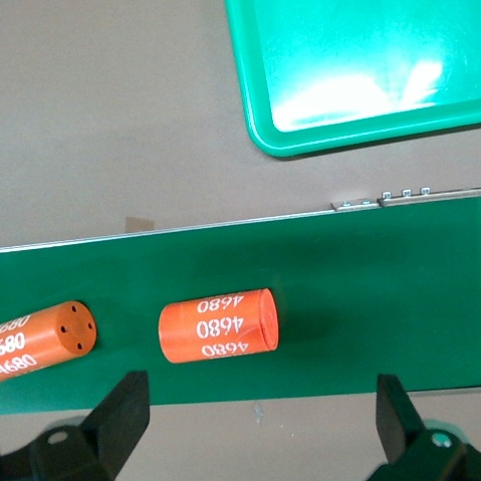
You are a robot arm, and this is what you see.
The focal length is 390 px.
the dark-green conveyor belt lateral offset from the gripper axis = right by 8.8 centimetres
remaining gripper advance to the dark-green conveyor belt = 13.6 centimetres
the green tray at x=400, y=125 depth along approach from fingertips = 17.6 centimetres
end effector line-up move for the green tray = right by 10.3 centimetres, up by 13.8 centimetres
